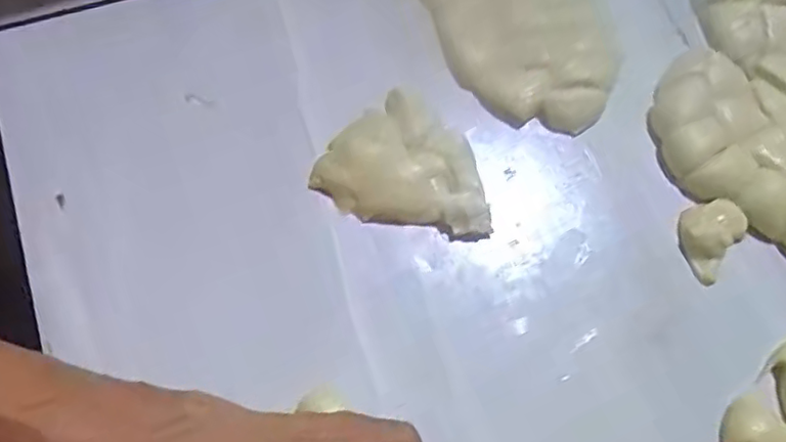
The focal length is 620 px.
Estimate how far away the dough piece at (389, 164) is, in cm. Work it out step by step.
Edge pixels: (343, 128), (488, 236)
Physical size ≈ 12.1 cm
Apparent size = √((488 - 343)² + (236 - 128)²) = 181 px
Depth = focal length · physical size / apparent size = 620 · 12.1 / 181 = 41.4 cm
